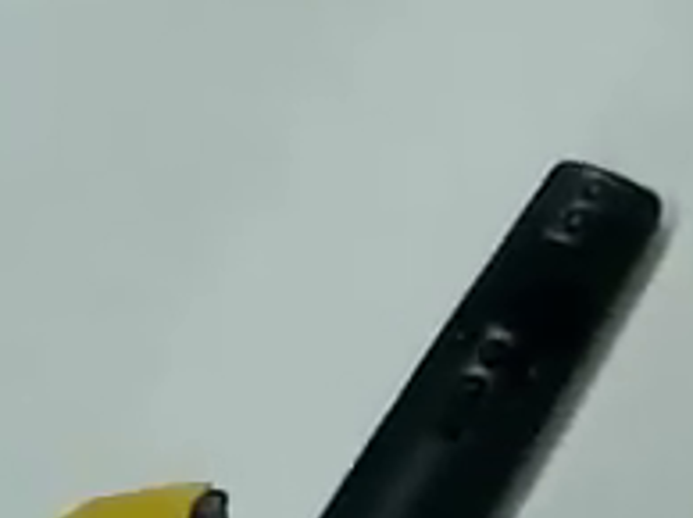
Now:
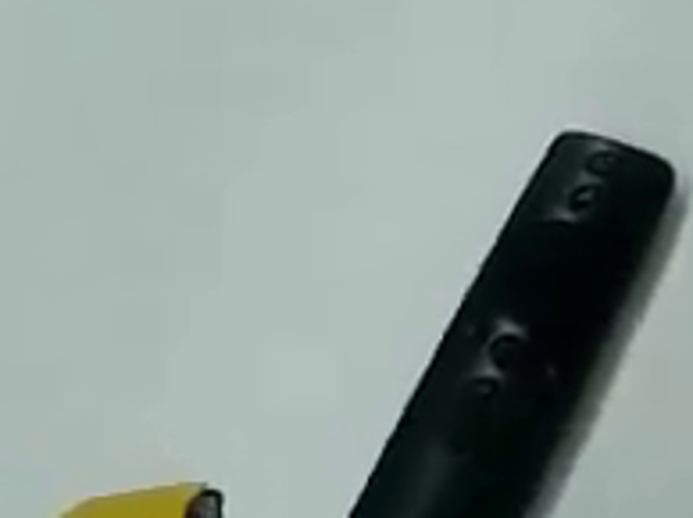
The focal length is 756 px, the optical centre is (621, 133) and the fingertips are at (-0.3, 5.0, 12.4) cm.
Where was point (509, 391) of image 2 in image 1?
[495, 389]
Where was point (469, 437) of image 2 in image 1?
[456, 428]
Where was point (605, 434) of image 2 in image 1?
[582, 435]
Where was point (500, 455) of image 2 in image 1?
[482, 445]
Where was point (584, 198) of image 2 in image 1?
[575, 221]
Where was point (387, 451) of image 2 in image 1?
[376, 437]
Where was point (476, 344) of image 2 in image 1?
[466, 347]
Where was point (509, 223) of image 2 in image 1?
[504, 242]
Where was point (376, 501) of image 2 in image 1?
[362, 482]
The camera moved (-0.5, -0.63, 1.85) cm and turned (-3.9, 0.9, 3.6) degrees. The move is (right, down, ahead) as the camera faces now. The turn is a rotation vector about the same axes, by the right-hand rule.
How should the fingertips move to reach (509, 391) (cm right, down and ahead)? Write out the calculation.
Same point in image 1: (495, 389)
Lens distortion: noticeable, but triangulation still works here
Corrected for the turn = (495, 389) rotated by (3.9, -0.9, -3.6) degrees = (500, 341)
Parallax in y = 341 - 391 = -50 px
Pixels from centre = 341 - 133 = 208 px
Depth = (focal length * move down - pixels from centre * move ahead) / parallax = (756 * (-0.63) - 208 * 1.85) / (-50) = (-476.28 - 384.8) / (-50) = -861.08 / (-50) = 17.2 cm
Right of the camera ≈ -2.7 cm
Down from the camera ≈ 6.2 cm
Offset = (right, down, depth) - fingertips = (-2.7, 6.2, 17.2) - (-0.3, 5.0, 12.4) = (-2.4, 1.2, 4.8) cm
Between the fingers? no
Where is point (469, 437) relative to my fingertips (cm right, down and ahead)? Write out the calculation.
Same point in image 1: (456, 428)
Lens distortion: noticeable, but triangulation still works here
Corrected for the turn = (456, 428) rotated by (3.9, -0.9, -3.6) degrees = (465, 381)
Parallax in y = 381 - 437 = -56 px
Pixels from centre = 381 - 133 = 248 px
Depth = (focal length * move down - pixels from centre * move ahead) / parallax = (756 * (-0.63) - 248 * 1.85) / (-56) = (-476.28 - 458.8) / (-56) = -935.08 / (-56) = 16.7 cm
Right of the camera ≈ -3.6 cm
Down from the camera ≈ 7.2 cm
Offset = (right, down, depth) - fingertips = (-3.6, 7.2, 16.7) - (-0.3, 5.0, 12.4) = (-3.3, 2.2, 4.3) cm
Between the fingers? no
